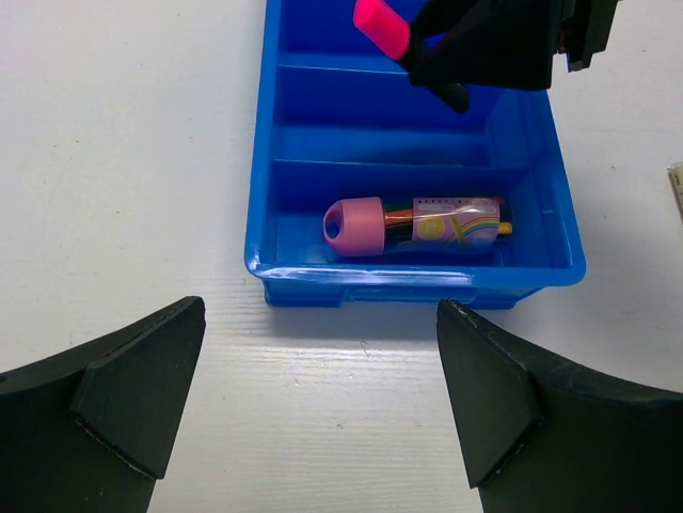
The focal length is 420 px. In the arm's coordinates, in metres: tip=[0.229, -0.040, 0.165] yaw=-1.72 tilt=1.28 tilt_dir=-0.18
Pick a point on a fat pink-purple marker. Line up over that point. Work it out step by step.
Fat pink-purple marker: at (376, 18)
Going straight down, the gripper lands at: (307, 369)
Error right in the picture: about 0.029 m
Error up in the picture: about 0.163 m
Picture right, in the arm's axes = (cos(yaw), sin(yaw)) = (cos(-1.72), sin(-1.72)) = (-0.149, -0.989)
Picture up, in the arm's axes = (-sin(yaw), cos(yaw)) = (0.989, -0.149)
Move = error right * picture right + error up * picture up = 0.029 * (-0.149, -0.989) + 0.163 * (0.989, -0.149) = (0.157, -0.053) m
Goal = tip + move = (0.229, -0.040) + (0.157, -0.053) = (0.386, -0.093) m
Length of the move = sqrt(0.157^2 + (-0.053)^2) = 0.166 m
Lined up already (within 0.02 m)? 0.166 >= 0.02, so no
